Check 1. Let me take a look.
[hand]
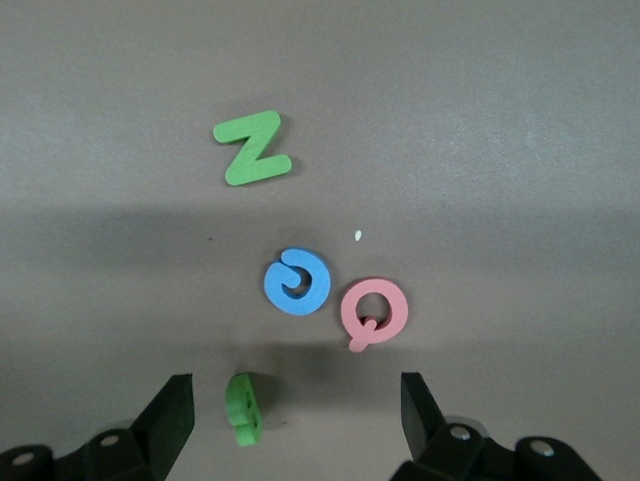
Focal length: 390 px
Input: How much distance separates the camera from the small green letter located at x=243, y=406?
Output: Relative to the camera, the small green letter located at x=243, y=406 sits at a depth of 0.177 metres.
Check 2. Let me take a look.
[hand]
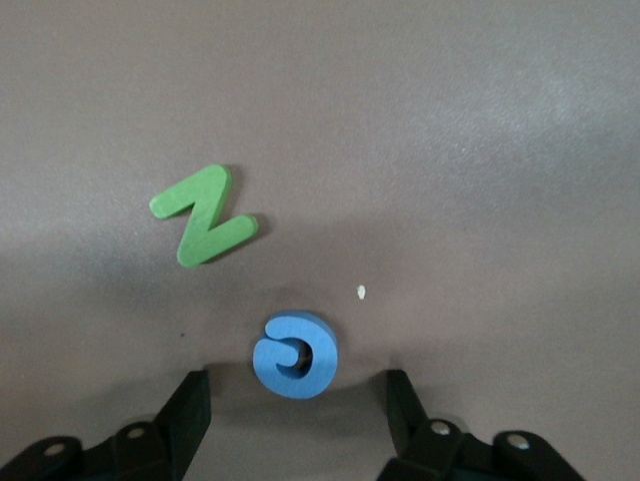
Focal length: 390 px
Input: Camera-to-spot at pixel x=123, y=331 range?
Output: The camera sees the spot at pixel x=123, y=331 at a depth of 0.155 metres.
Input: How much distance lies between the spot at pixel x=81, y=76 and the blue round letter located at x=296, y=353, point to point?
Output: distance from the spot at pixel x=81, y=76 to the blue round letter located at x=296, y=353 is roughly 0.133 metres
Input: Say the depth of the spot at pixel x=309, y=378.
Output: The range from the camera to the spot at pixel x=309, y=378 is 0.142 metres.
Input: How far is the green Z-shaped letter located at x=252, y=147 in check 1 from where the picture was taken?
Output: The depth at the green Z-shaped letter located at x=252, y=147 in check 1 is 0.178 metres.
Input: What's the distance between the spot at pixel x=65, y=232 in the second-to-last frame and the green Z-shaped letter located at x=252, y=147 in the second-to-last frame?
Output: The vector from the spot at pixel x=65, y=232 in the second-to-last frame to the green Z-shaped letter located at x=252, y=147 in the second-to-last frame has a length of 0.105 metres.
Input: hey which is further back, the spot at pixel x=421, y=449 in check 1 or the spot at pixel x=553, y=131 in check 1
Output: Of the spot at pixel x=421, y=449 in check 1 and the spot at pixel x=553, y=131 in check 1, the one with the larger depth is the spot at pixel x=553, y=131 in check 1.
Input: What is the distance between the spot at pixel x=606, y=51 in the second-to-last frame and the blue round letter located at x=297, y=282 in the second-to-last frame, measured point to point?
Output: The real-world distance between the spot at pixel x=606, y=51 in the second-to-last frame and the blue round letter located at x=297, y=282 in the second-to-last frame is approximately 0.180 metres.
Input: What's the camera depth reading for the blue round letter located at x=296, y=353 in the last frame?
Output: The camera is separated from the blue round letter located at x=296, y=353 in the last frame by 0.142 metres.
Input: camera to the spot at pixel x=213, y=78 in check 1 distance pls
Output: From where the picture was taken, the spot at pixel x=213, y=78 in check 1 is about 0.183 metres away.
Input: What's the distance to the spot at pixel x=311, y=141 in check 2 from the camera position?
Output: In camera coordinates, the spot at pixel x=311, y=141 in check 2 has a depth of 0.142 metres.
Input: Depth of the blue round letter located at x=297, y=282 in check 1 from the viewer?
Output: The picture puts the blue round letter located at x=297, y=282 in check 1 at a depth of 0.186 metres.
